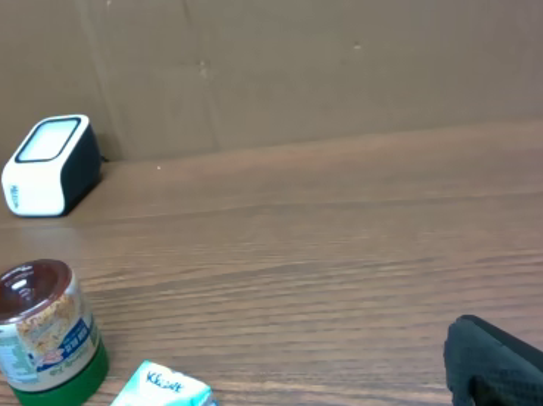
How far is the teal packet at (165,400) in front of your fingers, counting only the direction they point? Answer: 0.123 m
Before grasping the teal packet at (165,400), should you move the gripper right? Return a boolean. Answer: false
